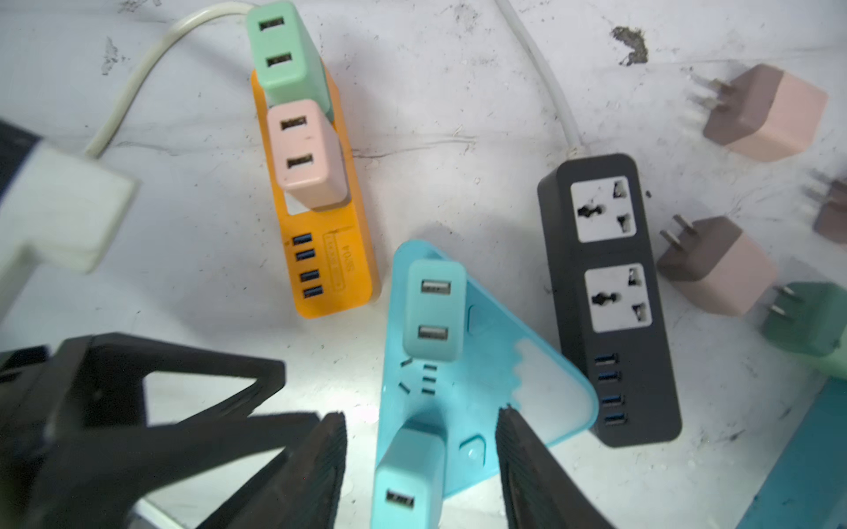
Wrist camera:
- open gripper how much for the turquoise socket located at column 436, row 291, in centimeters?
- 2.5 cm
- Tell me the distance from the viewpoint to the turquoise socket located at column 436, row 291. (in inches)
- 5.0 in
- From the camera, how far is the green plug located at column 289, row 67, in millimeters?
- 144 mm
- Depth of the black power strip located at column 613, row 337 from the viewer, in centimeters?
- 17.3 cm
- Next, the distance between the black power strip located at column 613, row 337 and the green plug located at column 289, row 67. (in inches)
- 8.6 in
